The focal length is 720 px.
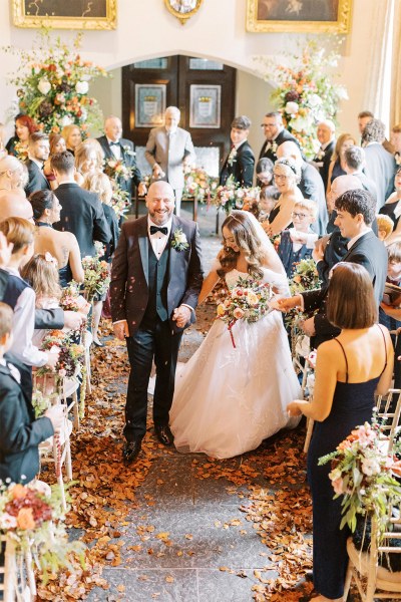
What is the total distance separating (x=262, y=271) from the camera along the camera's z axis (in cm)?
479

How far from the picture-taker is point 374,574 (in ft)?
9.64

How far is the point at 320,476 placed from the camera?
3236 mm

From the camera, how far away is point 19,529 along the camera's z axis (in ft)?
8.18

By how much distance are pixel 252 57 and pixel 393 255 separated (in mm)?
6235

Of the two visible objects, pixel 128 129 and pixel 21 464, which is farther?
pixel 128 129

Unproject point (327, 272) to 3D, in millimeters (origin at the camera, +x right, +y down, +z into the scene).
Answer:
(828, -186, 4684)

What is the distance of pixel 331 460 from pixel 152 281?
192 cm

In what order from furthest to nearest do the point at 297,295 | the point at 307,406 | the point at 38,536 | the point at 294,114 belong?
1. the point at 294,114
2. the point at 297,295
3. the point at 307,406
4. the point at 38,536

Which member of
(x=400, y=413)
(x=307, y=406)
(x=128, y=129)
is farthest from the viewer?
(x=128, y=129)

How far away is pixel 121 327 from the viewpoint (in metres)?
4.68

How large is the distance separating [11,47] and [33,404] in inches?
311

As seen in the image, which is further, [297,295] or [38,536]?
[297,295]

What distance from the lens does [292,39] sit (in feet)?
33.3

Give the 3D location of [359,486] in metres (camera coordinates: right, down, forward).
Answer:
(0.63, 0.74, 2.87)

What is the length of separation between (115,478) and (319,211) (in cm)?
356

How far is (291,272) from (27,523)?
4050 mm

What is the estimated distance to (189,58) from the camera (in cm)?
1314

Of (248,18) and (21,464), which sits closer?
(21,464)

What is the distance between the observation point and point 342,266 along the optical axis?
120 inches

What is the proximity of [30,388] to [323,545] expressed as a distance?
5.03 feet

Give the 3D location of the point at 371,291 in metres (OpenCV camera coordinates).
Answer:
(0.72, -0.04, 3.04)

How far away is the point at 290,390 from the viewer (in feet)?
16.6
